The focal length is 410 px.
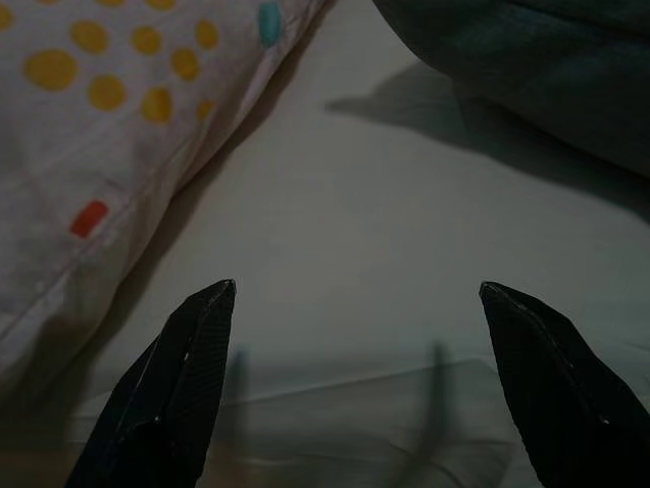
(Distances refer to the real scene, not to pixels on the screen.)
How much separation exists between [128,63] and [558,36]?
182 millimetres

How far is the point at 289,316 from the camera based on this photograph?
178 mm

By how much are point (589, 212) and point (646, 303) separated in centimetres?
5.2

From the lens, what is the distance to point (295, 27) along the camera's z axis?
0.293 metres

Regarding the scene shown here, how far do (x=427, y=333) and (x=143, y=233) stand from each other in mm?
130

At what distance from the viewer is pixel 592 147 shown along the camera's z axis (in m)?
0.202

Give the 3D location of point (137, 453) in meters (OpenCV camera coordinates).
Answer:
(-0.030, 0.033, 0.065)

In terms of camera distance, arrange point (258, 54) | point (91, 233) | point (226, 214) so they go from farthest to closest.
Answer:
point (258, 54) > point (226, 214) > point (91, 233)

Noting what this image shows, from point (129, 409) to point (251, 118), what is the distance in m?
0.246

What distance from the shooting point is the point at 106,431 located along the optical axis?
2.62 inches

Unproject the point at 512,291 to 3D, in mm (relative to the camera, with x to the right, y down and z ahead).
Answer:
(47, 12, 104)

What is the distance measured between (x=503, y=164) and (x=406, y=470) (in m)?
0.163

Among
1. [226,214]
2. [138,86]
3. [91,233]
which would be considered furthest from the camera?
[226,214]

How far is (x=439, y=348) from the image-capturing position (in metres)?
0.168

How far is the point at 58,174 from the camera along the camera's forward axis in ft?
0.492

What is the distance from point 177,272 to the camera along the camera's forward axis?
0.200 meters

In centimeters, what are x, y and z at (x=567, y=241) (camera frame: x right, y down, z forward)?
(11.1, -0.1, 18.9)

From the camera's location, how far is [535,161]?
0.229 meters

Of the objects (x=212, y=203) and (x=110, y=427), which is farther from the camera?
(x=212, y=203)

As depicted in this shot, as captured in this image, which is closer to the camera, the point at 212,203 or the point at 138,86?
the point at 138,86

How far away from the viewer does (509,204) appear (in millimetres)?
208

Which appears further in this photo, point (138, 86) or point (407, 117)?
point (407, 117)

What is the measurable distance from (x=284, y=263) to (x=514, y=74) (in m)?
0.139
